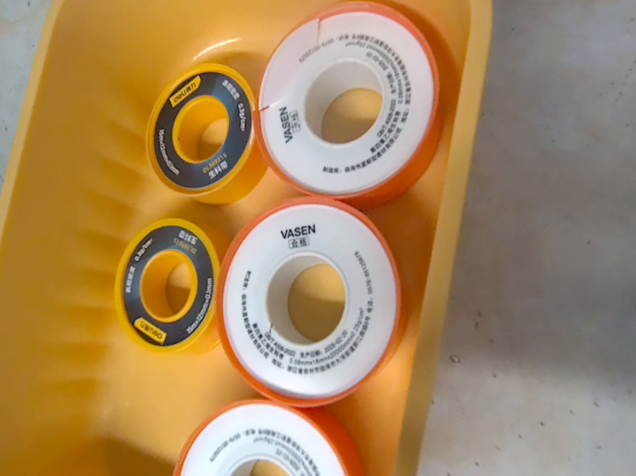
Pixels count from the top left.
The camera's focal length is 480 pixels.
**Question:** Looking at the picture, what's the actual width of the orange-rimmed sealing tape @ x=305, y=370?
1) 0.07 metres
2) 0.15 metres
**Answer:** 1)

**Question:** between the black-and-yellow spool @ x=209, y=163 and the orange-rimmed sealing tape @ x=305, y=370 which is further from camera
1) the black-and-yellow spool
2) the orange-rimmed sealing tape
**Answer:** 1)

